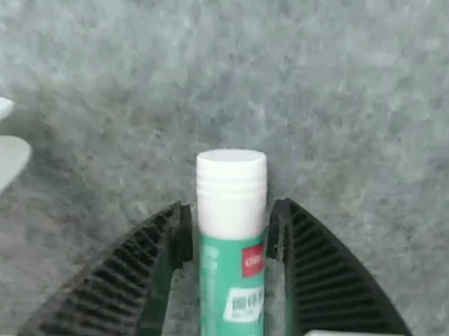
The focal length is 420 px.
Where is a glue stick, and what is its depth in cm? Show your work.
Location: (231, 258)
Edge pixels: (199, 268), (265, 268)
Size in pixels = 265 - 199 = 66 px
True size ≈ 1.9 cm
Depth = focal length * true size / size in pixels = 420 * 1.9 / 66 = 12.1 cm
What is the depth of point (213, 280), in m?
0.12
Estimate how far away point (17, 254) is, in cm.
13.8
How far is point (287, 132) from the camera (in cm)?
12.5
